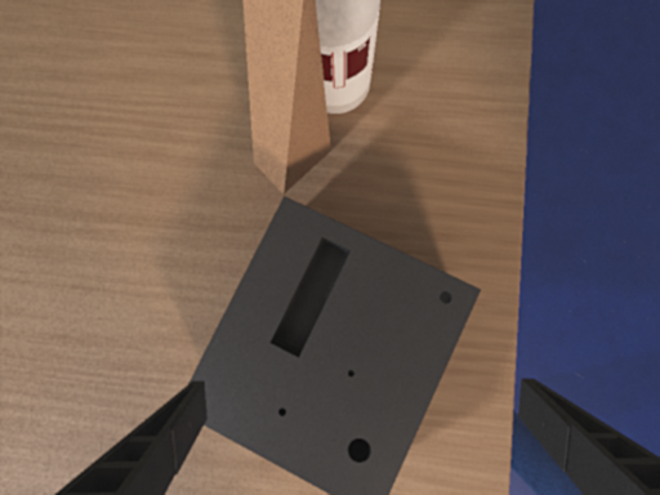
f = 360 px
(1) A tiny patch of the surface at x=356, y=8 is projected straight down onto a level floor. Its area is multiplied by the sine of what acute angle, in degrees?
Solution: 32°.
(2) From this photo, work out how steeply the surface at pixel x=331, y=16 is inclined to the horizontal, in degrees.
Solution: 58°.
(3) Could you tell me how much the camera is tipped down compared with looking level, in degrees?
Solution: 83°.
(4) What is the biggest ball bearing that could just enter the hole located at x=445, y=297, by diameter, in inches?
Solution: 0.3 inches.
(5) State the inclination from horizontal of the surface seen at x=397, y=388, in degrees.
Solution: 0°.
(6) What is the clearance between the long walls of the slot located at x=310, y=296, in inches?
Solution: 0.9 inches.
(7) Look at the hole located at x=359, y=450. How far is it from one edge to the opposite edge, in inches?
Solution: 0.6 inches.
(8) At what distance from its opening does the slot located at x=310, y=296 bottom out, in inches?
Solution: 1.1 inches.
